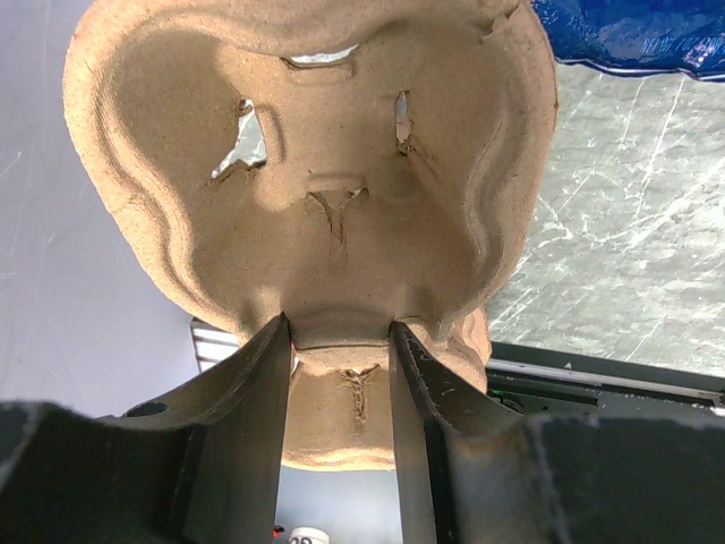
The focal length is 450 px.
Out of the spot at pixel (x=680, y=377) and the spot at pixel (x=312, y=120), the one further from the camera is the spot at pixel (x=680, y=377).
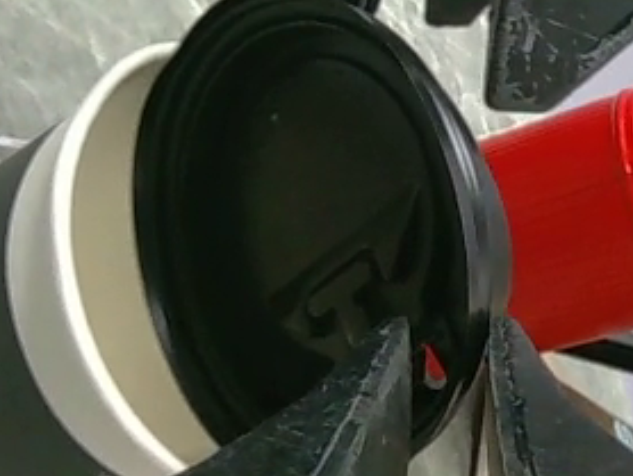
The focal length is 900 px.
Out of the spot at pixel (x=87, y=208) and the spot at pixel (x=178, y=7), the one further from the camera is the spot at pixel (x=178, y=7).
